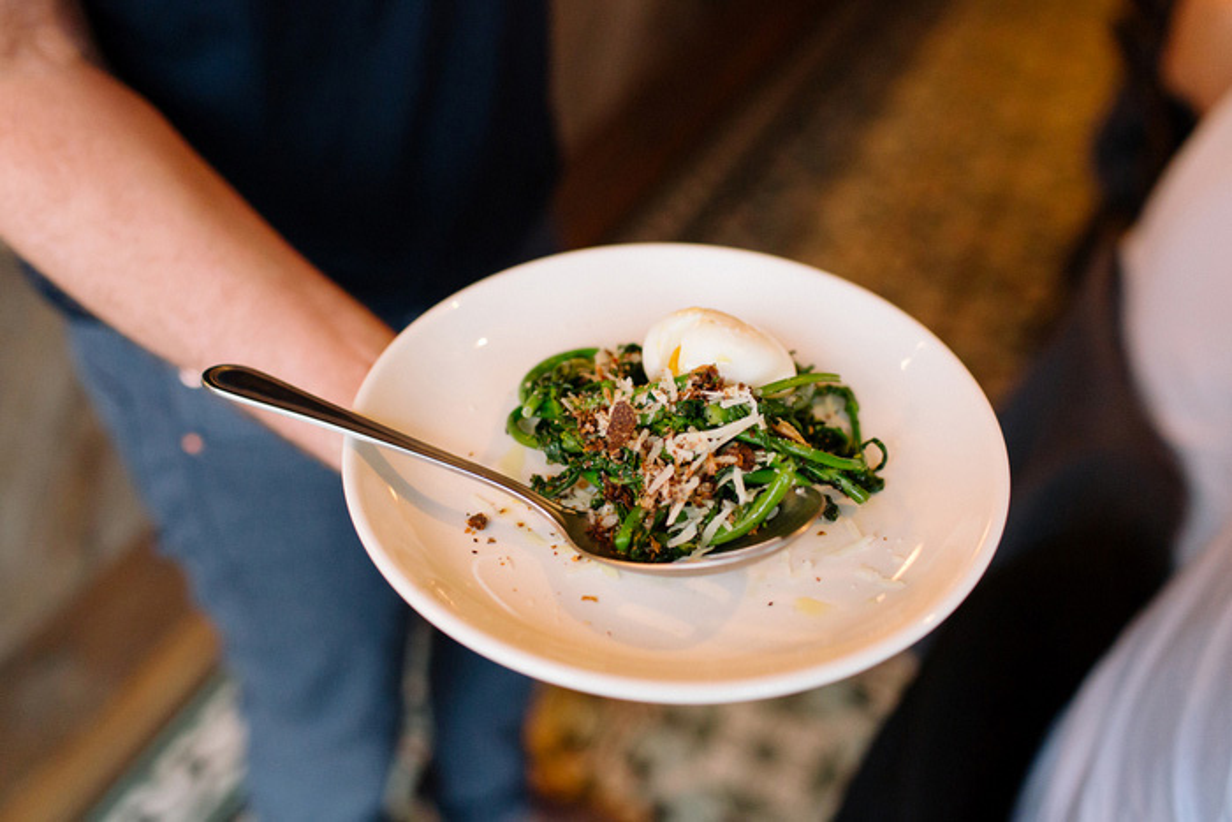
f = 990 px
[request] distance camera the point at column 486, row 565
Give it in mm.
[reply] Approx. 358 mm
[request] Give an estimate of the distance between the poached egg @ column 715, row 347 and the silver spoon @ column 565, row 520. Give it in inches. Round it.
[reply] Approx. 3 in
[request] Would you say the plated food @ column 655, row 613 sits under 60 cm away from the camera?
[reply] Yes
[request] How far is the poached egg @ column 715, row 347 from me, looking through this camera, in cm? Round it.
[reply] Approx. 38 cm
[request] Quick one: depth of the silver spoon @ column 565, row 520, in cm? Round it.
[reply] Approx. 37 cm
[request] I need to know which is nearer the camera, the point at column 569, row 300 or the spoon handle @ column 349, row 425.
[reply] The spoon handle @ column 349, row 425
